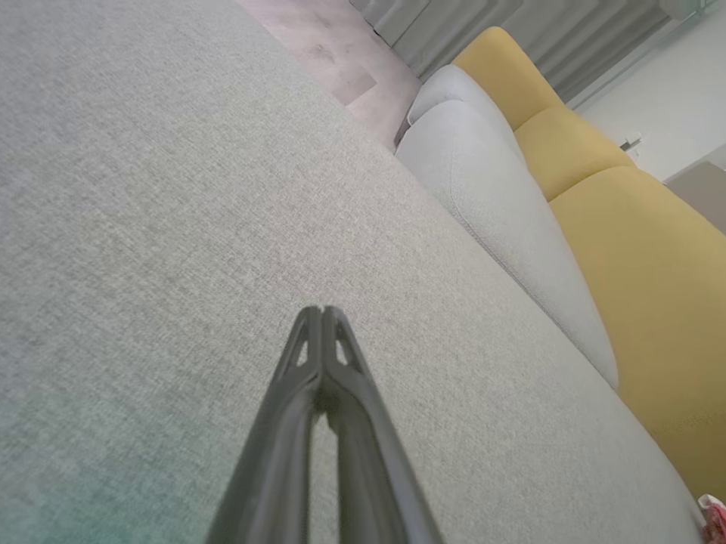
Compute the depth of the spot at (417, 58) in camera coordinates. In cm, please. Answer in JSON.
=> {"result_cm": 340.7}
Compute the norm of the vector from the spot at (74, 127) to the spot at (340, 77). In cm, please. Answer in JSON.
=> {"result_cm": 185.8}
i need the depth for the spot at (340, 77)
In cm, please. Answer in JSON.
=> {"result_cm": 178.1}
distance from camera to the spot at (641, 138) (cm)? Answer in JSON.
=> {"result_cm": 215.1}
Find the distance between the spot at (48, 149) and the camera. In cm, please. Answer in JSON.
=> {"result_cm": 12.1}
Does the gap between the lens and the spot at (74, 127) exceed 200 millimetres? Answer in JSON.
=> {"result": false}
